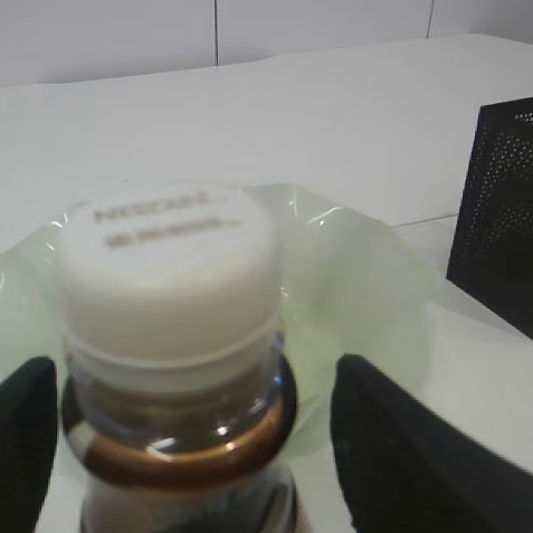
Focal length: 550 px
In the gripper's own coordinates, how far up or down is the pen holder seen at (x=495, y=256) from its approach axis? down 40 millimetres
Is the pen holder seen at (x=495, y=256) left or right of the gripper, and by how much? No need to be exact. right 167 millimetres
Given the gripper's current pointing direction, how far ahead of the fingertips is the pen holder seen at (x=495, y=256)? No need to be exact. 183 millimetres
